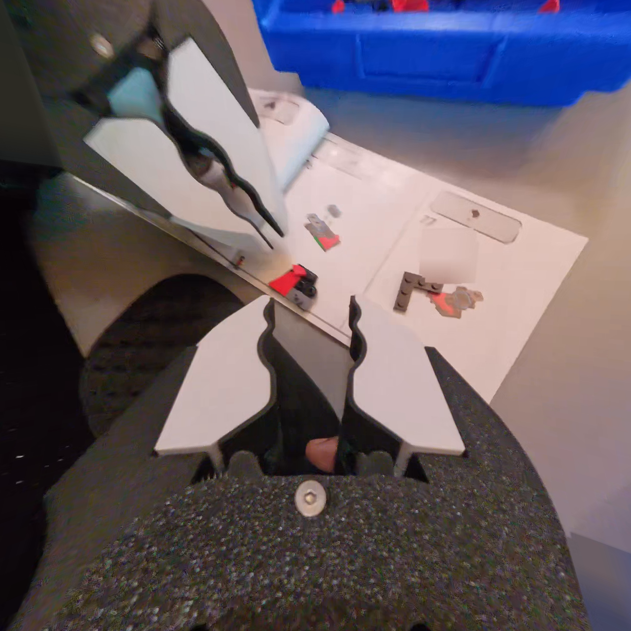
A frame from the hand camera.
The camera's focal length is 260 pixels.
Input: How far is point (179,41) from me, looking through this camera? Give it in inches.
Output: 4.5
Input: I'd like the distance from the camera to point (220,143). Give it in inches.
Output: 5.1
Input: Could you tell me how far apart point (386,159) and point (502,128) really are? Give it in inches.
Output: 3.0
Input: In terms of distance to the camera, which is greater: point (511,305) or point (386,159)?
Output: point (386,159)
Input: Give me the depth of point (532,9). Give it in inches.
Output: 7.3
